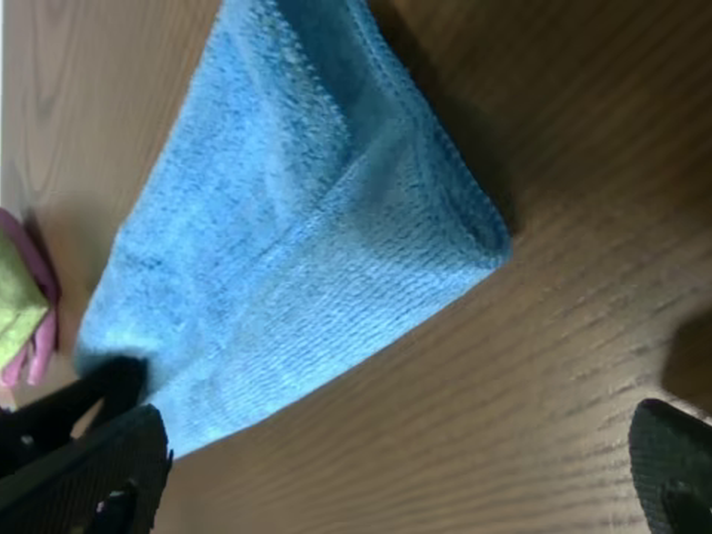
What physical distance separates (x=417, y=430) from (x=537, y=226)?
0.262 ft

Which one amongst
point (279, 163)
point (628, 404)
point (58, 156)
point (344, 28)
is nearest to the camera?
point (628, 404)

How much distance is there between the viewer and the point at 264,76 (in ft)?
0.463

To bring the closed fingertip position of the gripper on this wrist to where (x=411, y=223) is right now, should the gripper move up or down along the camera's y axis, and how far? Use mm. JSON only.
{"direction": "up", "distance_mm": 45}

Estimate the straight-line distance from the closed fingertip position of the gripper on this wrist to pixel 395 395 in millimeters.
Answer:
65

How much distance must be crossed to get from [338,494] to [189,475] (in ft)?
0.541

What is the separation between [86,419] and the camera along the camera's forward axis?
0.314 metres

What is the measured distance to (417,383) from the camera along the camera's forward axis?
150 mm

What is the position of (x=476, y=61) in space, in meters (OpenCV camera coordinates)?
(0.029, -0.049, 0.113)

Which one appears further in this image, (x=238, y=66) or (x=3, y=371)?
(x=3, y=371)

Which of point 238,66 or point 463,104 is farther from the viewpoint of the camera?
point 238,66

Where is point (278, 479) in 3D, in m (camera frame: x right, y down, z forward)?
(-0.037, 0.101, 0.231)

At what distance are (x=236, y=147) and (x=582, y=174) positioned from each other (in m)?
0.113

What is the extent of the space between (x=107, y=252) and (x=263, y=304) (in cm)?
21.7

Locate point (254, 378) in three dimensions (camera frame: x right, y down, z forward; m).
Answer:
(-0.039, 0.044, 0.191)

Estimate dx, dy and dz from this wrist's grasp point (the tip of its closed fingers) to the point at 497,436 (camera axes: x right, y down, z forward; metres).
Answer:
(0.033, 0.013, 0.037)

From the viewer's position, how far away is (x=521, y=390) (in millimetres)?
123

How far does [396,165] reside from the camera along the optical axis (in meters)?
0.124

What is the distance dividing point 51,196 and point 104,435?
0.413 metres

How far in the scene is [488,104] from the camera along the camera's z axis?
0.372ft

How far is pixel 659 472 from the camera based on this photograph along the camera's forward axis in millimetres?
78

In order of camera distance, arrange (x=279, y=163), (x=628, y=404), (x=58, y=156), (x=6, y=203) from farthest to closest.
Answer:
1. (x=6, y=203)
2. (x=58, y=156)
3. (x=279, y=163)
4. (x=628, y=404)

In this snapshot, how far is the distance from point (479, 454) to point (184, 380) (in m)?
0.162

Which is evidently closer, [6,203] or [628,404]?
[628,404]

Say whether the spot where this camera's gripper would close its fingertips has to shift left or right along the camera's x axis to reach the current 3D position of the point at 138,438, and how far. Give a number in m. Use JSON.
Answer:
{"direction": "left", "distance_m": 0.046}

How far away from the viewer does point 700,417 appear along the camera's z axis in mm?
93

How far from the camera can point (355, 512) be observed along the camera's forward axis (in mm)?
190
